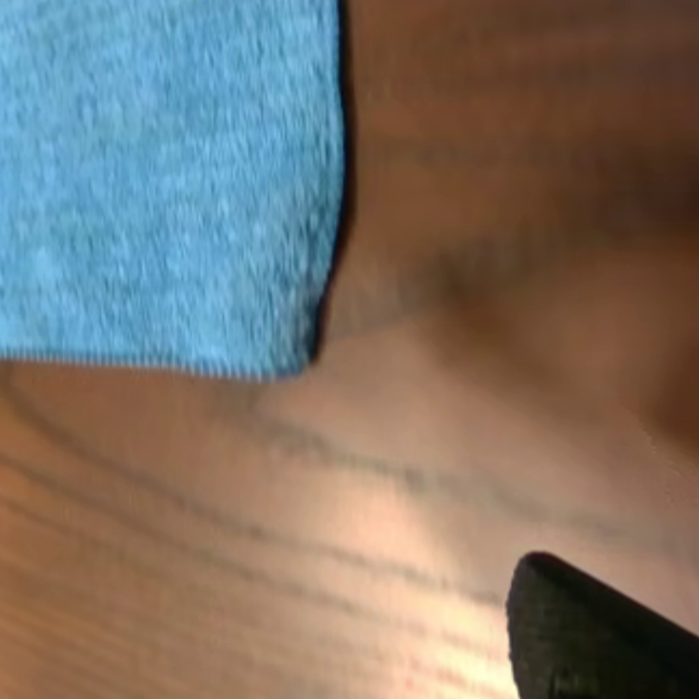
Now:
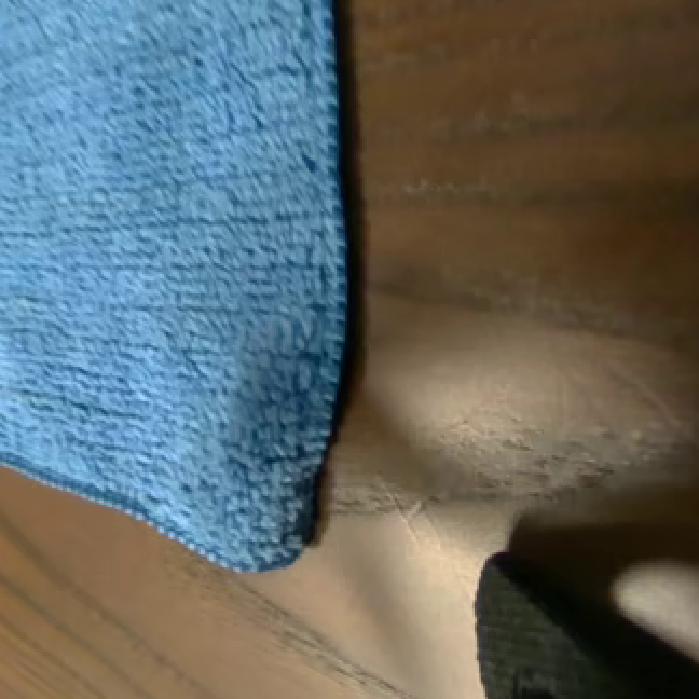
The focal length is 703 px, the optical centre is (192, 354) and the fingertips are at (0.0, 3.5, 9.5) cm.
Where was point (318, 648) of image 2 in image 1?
[317, 450]
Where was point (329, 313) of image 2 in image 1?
[331, 179]
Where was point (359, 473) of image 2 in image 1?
[353, 298]
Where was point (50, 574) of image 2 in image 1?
[78, 454]
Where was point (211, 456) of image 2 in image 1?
[240, 294]
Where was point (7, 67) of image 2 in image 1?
[73, 31]
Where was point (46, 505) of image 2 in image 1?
[77, 390]
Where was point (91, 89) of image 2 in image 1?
[148, 40]
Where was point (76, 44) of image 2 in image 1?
[137, 8]
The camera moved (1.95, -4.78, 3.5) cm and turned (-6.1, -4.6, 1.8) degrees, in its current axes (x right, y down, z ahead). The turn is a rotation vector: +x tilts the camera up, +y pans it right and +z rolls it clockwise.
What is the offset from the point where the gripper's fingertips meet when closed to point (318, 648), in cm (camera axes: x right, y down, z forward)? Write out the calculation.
Same point in image 1: (317, 450)
Lens distortion: small
Without the rotation = (317, 450) rotated by (6.1, 4.6, -1.8) degrees = (377, 371)
Shift in y = 371 - 648 = -277 px
Pixels from centre = 371 - 354 = 17 px
Depth = (focal length · move down - pixels from centre · move ahead) / shift = (703 · (-4.78) - 17 · 3.5) / (-277) = (-3360.34 - 59.5) / (-277) = -3419.84 / (-277) = 12.3 cm
Right of the camera = (x - centre x) · depth / focal length = (318 - 192) · 12.3 / 703 = 2.2 cm
Down from the camera = (y - centre y) · depth / focal length = (648 - 354) · 12.3 / 703 = 5.1 cm
From the fingertips = (right, down, depth) - fingertips = (2.2, 5.1, 12.3) - (0.0, 3.5, 9.5) = (2.2, 1.6, 2.8) cm
Would closing now pinch that exact spot? no
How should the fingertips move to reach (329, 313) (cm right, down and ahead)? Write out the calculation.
Same point in image 1: (331, 179)
Lens distortion: small
Without the rotation = (331, 179) rotated by (6.1, 4.6, -1.8) degrees = (389, 87)
Shift in y = 87 - 313 = -226 px
Pixels from centre = 87 - 354 = -267 px
Depth = (focal length · move down - pixels from centre · move ahead) / shift = (703 · (-4.78) - (-267) · 3.5) / (-226) = (-3360.34 - (-934.5)) / (-226) = -2425.84 / (-226) = 10.7 cm
Right of the camera = (x - centre x) · depth / focal length = (329 - 192) · 10.7 / 703 = 2.1 cm
Down from the camera = (y - centre y) · depth / focal length = (313 - 354) · 10.7 / 703 = -0.6 cm
From the fingertips = (right, down, depth) - fingertips = (2.1, -0.6, 10.7) - (0.0, 3.5, 9.5) = (2.1, -4.1, 1.2) cm
Would closing now pinch that exact spot? no
